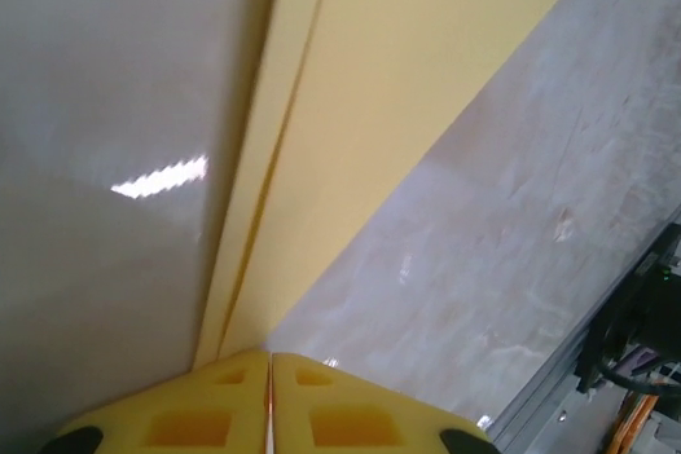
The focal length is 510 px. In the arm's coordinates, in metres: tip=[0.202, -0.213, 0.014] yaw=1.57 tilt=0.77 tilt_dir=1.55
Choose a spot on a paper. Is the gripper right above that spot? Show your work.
Paper: pixel (418, 70)
Going straight down, the gripper lands at: (262, 369)
Offset right in the picture ~ 0.040 m
Offset up in the picture ~ 0.050 m
Picture right, in the arm's axes = (cos(yaw), sin(yaw)) = (cos(1.57), sin(1.57)) = (0.001, 1.000)
Picture up, in the arm's axes = (-sin(yaw), cos(yaw)) = (-1.000, 0.001)
Move = offset right * picture right + offset up * picture up = 0.040 * (0.001, 1.000) + 0.050 * (-1.000, 0.001) = (-0.050, 0.040) m
New position = tip + move = (0.202, -0.213) + (-0.050, 0.040) = (0.152, -0.173) m
Distance to move = sqrt((-0.050)**2 + 0.040**2) = 0.064 m
Lined up (within 0.02 m)? 0.064 >= 0.02, so no
